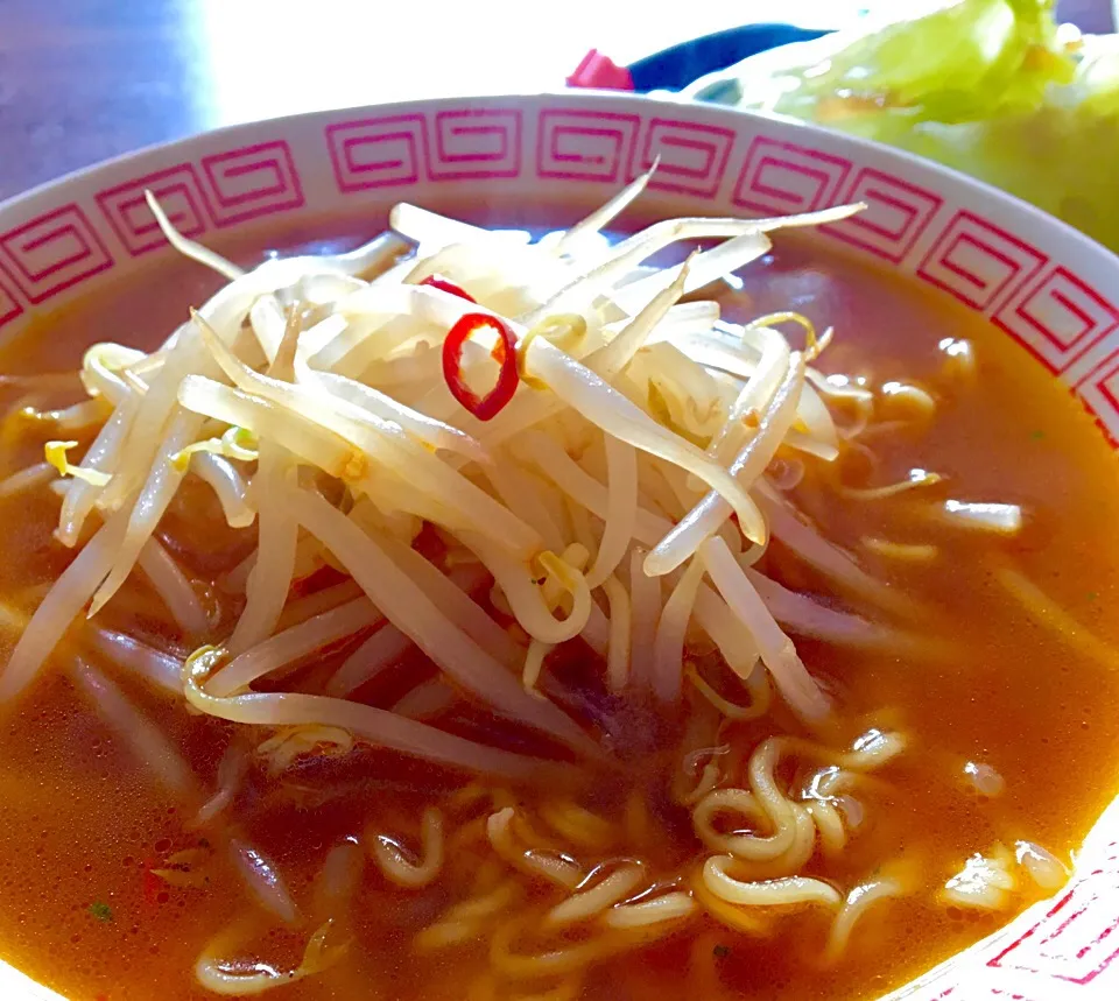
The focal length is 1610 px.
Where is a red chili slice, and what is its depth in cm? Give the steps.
Location: (498, 356)
Opposite edges: (472, 312), (488, 420)
Span in pixels = sqrt((488 - 472)^2 + (420 - 312)^2) = 109 px
Real span ≈ 1.4 cm
Distance = focal length * real span / span in pixels = 1610 * 1.4 / 109 = 20.7 cm
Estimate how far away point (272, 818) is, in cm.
20.1
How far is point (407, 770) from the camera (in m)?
0.21
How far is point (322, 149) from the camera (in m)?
0.28
